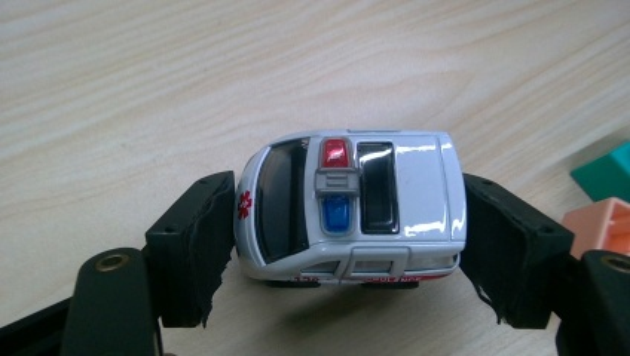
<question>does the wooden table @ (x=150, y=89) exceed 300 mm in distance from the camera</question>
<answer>No</answer>
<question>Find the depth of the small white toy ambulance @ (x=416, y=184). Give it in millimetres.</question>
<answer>76 mm</answer>
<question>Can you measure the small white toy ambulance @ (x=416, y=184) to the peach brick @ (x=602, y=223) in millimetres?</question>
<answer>65 mm</answer>
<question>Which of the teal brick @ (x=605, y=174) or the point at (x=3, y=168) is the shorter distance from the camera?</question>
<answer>The teal brick @ (x=605, y=174)</answer>
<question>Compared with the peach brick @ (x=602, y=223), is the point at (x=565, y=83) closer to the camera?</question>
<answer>No</answer>
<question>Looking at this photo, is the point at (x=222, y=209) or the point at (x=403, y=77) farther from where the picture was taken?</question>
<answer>The point at (x=403, y=77)</answer>
